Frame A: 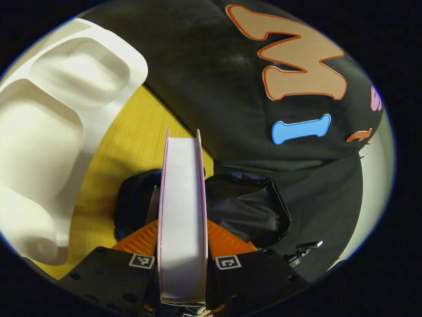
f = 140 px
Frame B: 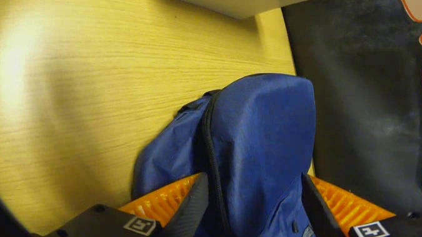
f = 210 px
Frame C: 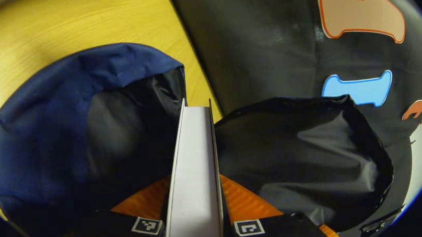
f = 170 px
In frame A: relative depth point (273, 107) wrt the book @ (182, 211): 268 mm.
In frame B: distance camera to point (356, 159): 405 mm.
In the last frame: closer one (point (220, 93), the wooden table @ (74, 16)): The wooden table @ (74, 16).
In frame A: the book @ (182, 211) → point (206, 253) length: 43 mm.
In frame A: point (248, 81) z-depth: 292 mm.
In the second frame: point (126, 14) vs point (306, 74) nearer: Point (126, 14).
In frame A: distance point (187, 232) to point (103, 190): 197 mm.
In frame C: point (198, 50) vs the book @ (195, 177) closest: The book @ (195, 177).
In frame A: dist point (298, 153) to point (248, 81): 543 mm.
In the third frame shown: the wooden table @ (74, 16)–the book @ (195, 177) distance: 223 mm.
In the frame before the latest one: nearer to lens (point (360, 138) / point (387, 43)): Point (387, 43).
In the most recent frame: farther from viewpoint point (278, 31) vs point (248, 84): Point (248, 84).
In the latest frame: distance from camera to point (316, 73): 343 mm.
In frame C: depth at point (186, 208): 98 mm.
